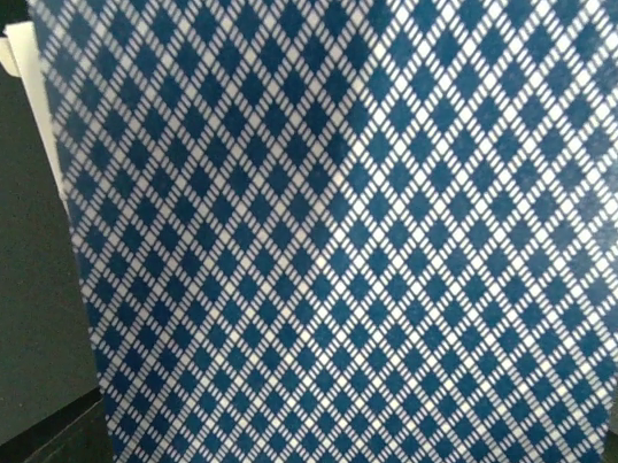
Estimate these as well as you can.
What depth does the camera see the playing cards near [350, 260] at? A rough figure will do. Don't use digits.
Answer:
Forty-nine millimetres
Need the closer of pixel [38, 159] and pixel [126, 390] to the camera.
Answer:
Pixel [126, 390]
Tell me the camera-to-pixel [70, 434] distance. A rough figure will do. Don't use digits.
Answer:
Sixty-eight millimetres
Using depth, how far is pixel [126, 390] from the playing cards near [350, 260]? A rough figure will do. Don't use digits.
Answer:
Thirty-three millimetres
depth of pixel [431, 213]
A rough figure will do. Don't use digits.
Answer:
Forty-six millimetres
